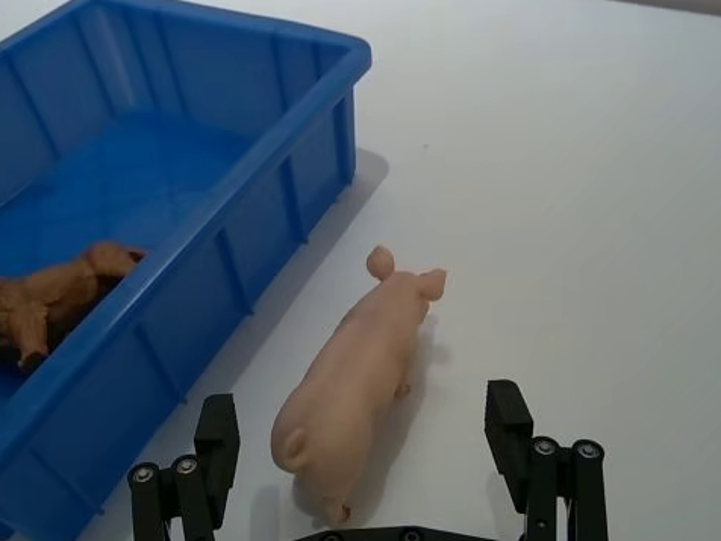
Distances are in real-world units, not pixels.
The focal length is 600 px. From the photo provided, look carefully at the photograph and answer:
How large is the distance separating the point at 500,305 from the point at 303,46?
152 mm

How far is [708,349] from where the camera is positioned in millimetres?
242

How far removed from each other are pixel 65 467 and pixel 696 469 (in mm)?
209

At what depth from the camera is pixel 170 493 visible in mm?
144

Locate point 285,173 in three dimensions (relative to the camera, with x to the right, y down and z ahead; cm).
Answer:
(-3.1, -4.0, 24.5)

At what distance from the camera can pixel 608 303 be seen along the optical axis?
0.259 meters

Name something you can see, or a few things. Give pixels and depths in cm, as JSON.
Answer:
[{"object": "pale pink pig doll", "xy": [355, 379], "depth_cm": 18.5}, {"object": "white table", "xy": [650, 191], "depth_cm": 30.2}, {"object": "blue box", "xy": [227, 32], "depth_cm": 29.7}]

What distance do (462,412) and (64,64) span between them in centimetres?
27.2

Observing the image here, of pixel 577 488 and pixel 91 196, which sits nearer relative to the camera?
pixel 577 488

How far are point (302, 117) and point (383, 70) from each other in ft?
0.562

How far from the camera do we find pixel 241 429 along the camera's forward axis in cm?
22.6

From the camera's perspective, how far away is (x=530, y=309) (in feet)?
0.848

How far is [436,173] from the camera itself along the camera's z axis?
318 mm

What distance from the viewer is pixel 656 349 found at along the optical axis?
243 mm

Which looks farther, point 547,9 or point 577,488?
point 547,9

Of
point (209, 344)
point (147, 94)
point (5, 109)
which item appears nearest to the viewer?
point (209, 344)

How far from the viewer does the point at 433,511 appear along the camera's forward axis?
8.07 inches

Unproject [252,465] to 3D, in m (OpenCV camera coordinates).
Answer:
(-0.039, 0.071, 0.218)
